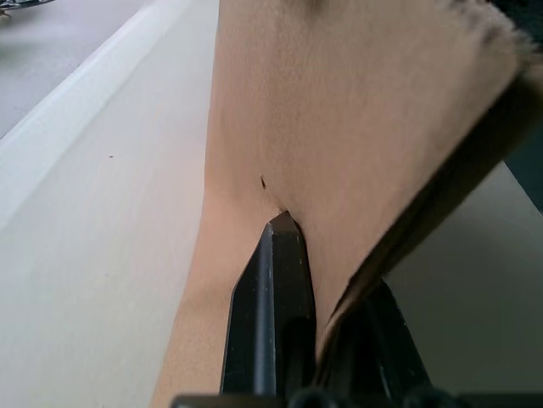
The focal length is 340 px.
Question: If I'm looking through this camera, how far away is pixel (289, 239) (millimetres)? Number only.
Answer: 73

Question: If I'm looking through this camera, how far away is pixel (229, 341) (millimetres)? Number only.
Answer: 61

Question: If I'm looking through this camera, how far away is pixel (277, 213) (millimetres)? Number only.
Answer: 95

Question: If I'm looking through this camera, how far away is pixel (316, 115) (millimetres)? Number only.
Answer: 67

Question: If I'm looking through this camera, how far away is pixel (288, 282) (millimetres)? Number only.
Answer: 65

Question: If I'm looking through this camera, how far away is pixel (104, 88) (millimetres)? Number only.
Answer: 282

